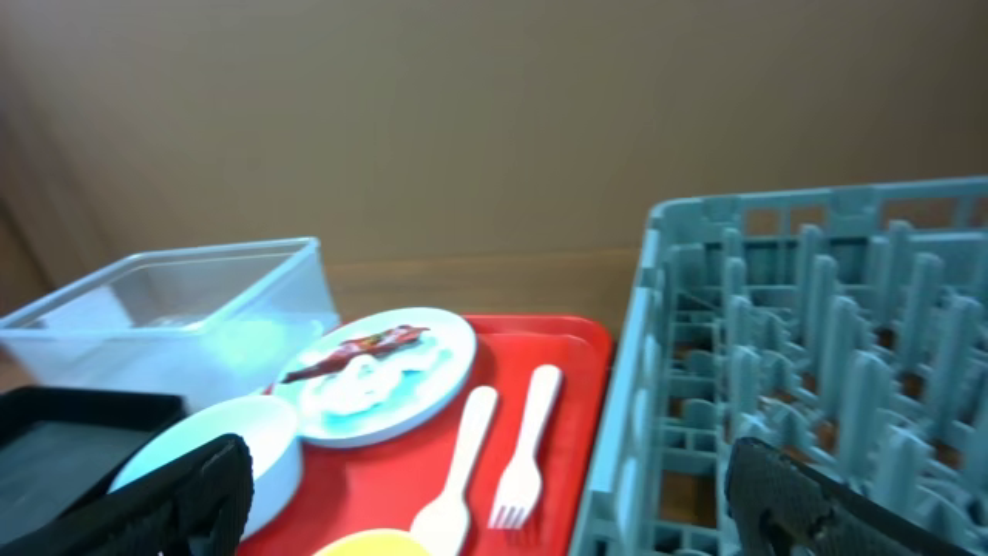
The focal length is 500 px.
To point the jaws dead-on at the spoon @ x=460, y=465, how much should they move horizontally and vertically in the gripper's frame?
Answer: left: 20 mm, then down: 186 mm
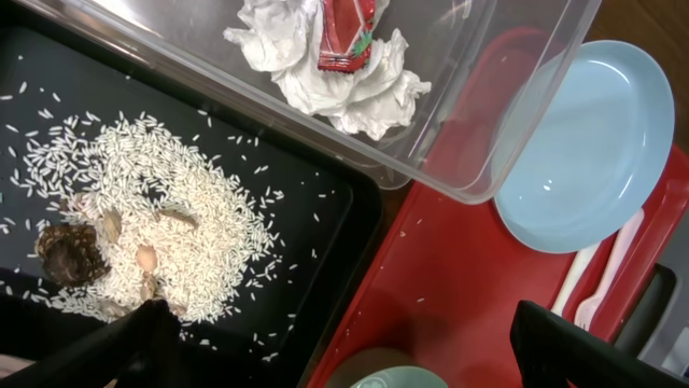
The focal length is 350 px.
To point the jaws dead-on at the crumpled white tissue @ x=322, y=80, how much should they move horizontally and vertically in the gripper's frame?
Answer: left: 14 mm, then up: 41 mm
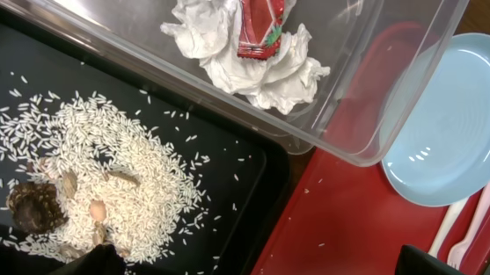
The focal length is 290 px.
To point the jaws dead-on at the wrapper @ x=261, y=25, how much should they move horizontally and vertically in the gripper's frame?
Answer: right: 1 mm, then up: 68 mm
